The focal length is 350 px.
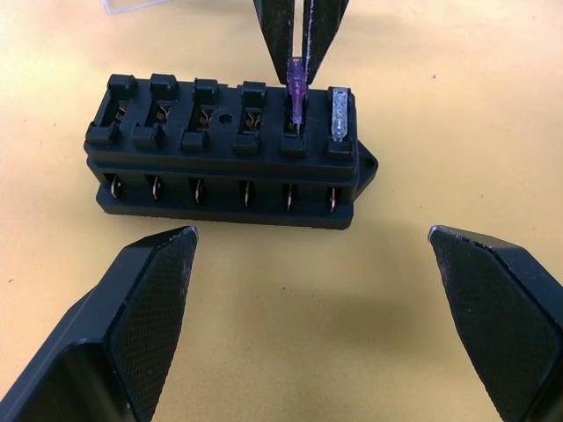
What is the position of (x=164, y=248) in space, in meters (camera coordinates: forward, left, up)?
(0.078, 0.026, -0.009)

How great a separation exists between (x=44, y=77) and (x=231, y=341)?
0.493ft

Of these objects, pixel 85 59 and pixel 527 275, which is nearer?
pixel 527 275

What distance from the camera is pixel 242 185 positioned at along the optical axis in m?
0.117

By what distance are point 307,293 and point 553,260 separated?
0.086m

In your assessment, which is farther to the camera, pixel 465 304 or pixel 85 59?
pixel 85 59

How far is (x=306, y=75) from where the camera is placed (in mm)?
103

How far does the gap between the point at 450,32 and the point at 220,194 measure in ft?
0.507

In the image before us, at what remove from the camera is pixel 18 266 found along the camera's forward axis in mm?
116

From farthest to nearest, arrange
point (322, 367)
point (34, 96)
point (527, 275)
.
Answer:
point (34, 96), point (322, 367), point (527, 275)

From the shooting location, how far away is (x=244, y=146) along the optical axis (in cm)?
10.6

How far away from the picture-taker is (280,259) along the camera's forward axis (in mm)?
120

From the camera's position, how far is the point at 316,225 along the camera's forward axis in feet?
0.397

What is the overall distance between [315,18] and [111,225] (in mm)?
98

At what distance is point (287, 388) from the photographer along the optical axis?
10.0 cm

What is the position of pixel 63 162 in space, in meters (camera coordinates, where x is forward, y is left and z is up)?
(0.139, 0.088, 0.018)

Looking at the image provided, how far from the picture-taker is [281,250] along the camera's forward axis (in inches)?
4.79

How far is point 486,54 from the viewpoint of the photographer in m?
0.172

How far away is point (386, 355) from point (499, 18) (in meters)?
0.194

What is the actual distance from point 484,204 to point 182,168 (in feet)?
0.363

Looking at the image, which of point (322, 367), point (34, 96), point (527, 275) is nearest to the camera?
point (527, 275)

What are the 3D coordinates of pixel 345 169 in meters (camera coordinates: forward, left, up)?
(0.107, -0.020, 0.012)

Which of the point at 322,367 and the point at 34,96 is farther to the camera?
the point at 34,96
